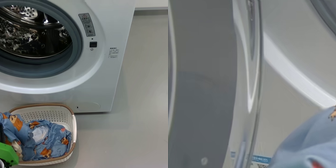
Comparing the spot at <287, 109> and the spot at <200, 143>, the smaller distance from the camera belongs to the spot at <200, 143>.
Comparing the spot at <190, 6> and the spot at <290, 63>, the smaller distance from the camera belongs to the spot at <190, 6>.
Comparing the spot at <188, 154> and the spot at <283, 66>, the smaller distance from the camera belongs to the spot at <188, 154>.
